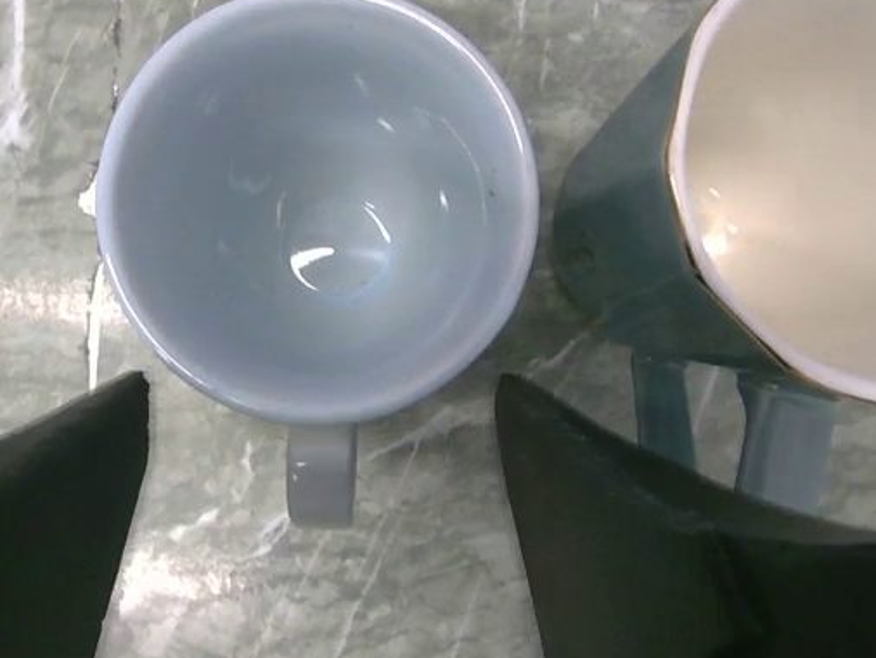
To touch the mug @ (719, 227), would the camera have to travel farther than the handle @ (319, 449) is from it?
yes
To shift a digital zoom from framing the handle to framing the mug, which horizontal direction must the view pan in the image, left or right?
right
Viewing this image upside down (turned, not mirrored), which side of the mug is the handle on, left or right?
right
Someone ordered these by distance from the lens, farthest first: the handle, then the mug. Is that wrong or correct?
wrong
